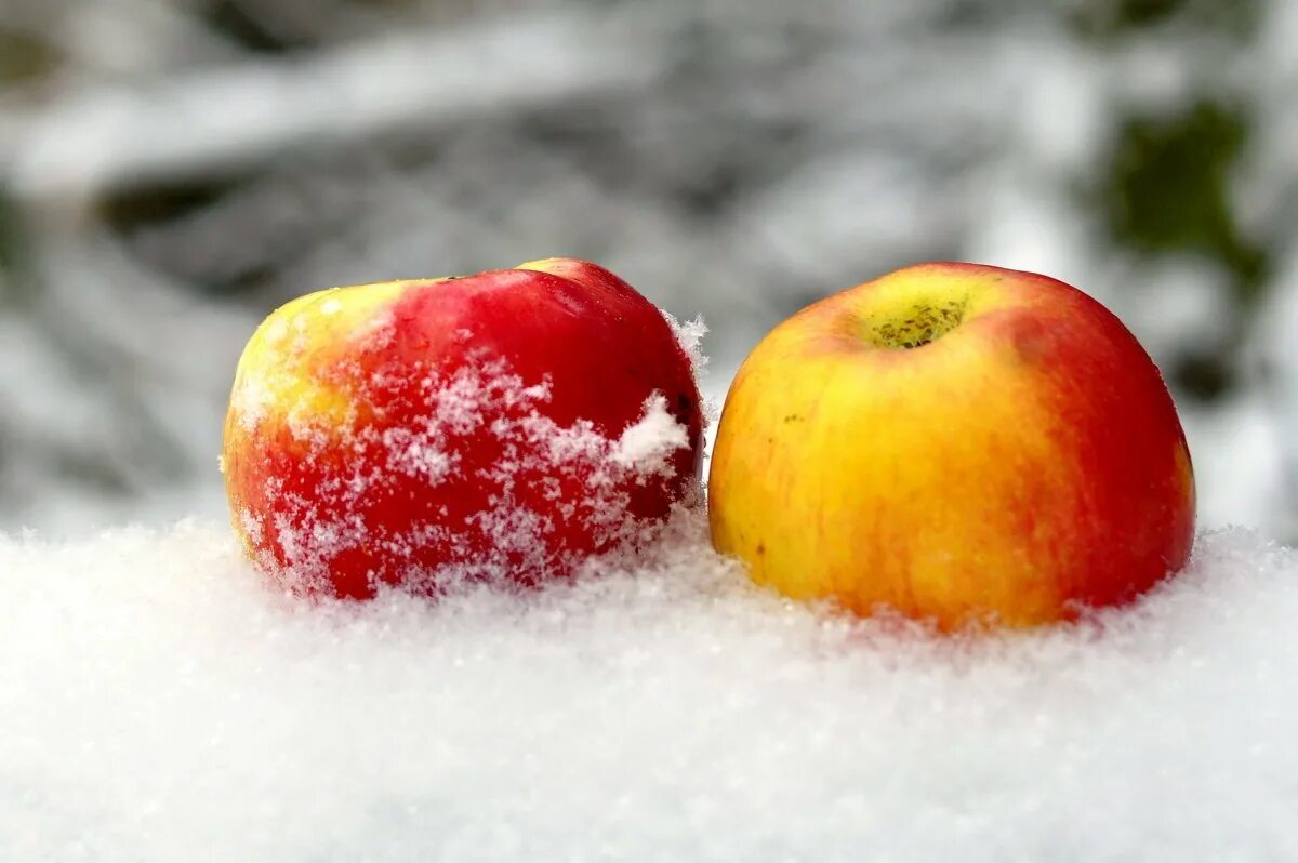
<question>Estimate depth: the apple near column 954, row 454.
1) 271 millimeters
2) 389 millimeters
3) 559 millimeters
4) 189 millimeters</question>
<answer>1)</answer>
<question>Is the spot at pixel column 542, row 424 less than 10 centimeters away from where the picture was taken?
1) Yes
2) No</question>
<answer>2)</answer>
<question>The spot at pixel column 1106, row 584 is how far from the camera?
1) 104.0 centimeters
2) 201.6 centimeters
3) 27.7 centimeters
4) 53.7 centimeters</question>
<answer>3)</answer>
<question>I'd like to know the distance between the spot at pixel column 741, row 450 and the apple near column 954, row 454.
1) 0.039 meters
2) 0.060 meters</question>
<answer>1)</answer>
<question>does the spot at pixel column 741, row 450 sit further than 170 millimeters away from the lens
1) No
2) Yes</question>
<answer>2)</answer>
